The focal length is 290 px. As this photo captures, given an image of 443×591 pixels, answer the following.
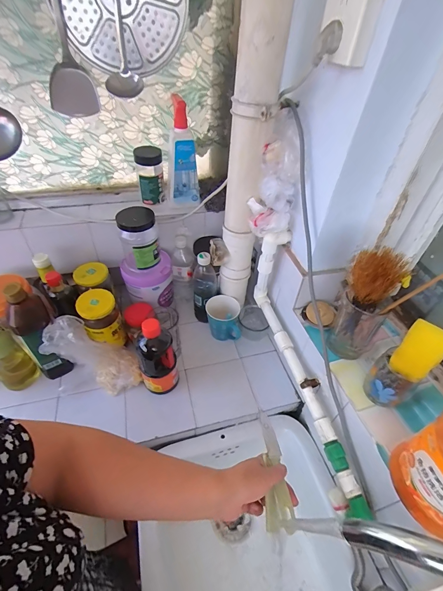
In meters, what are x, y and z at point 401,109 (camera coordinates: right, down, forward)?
(0.258, -0.266, 0.420)

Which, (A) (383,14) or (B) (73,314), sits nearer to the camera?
(A) (383,14)

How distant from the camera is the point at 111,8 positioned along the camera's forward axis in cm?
52.2

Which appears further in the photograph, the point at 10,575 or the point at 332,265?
the point at 332,265

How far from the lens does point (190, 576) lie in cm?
65.0

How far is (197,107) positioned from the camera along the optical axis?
686mm

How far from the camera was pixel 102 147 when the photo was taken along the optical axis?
0.700 metres

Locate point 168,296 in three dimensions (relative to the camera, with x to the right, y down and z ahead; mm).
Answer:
(-146, 3, 811)

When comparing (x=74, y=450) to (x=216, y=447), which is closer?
(x=74, y=450)

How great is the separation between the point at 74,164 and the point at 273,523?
2.691ft

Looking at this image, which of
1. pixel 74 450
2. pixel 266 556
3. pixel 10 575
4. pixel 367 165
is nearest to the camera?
pixel 10 575

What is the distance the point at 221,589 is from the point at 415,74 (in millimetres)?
993

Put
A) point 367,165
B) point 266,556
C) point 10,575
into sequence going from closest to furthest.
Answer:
point 10,575
point 367,165
point 266,556

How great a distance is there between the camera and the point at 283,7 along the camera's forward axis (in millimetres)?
414

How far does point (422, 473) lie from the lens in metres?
0.372

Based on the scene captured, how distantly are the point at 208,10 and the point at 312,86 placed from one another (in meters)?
0.297

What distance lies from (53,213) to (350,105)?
0.685 meters

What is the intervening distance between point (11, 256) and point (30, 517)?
67.8 centimetres

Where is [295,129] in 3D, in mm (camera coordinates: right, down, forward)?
(134, -299, 528)

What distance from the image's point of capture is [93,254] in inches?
32.76

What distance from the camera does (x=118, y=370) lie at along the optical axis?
69.1 cm

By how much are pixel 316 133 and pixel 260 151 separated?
9.9 cm

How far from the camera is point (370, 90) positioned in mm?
396
